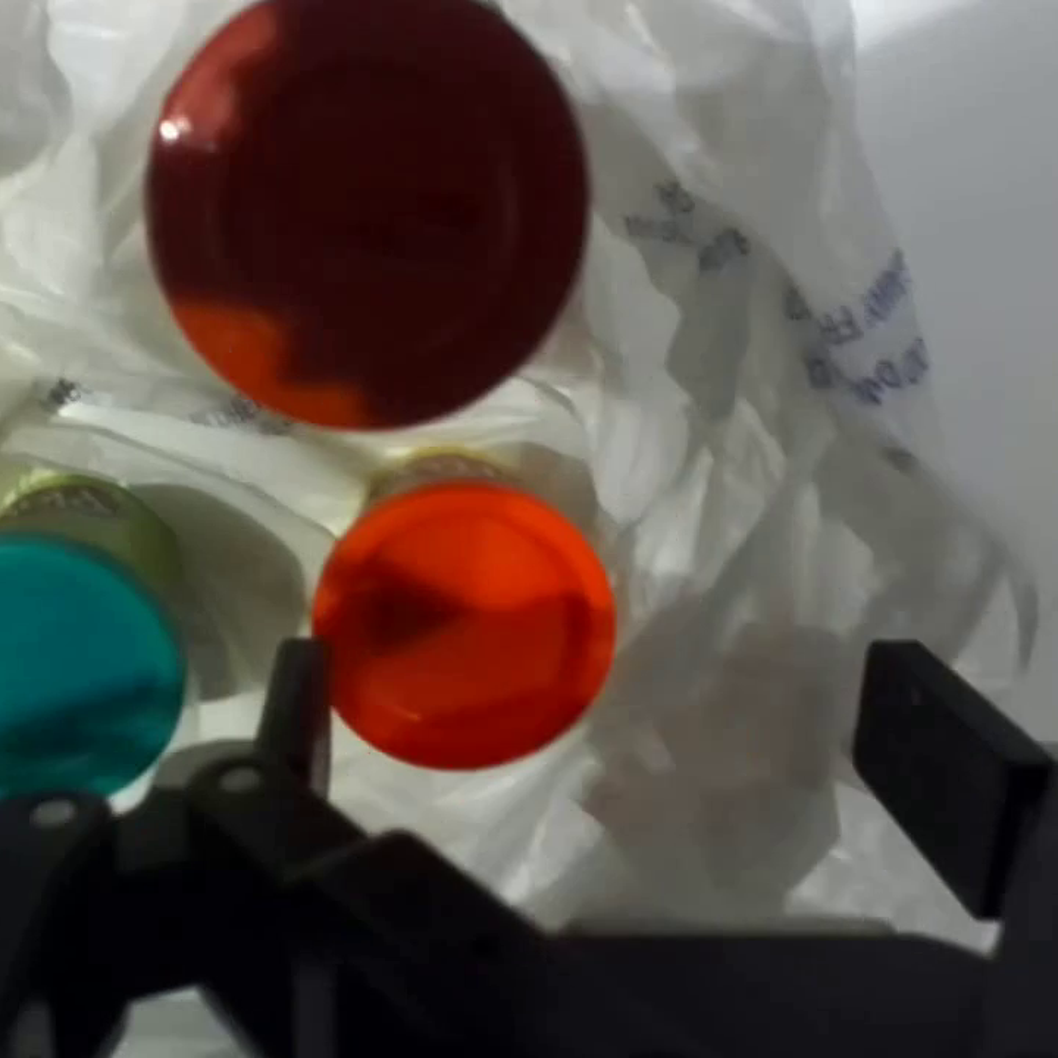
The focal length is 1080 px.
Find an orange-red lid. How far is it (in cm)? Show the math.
Position in the image: (365, 178)
Endpoints: (147, 214), (587, 214)
Span in the image = 587 - 147 = 440 px
Physical span ≈ 4.3 cm
Depth = focal length × physical span / span in the image = 1080 × 4.3 / 440 = 10.6 cm
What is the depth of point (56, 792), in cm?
11.0
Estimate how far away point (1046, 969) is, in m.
0.081
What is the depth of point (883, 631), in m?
0.172
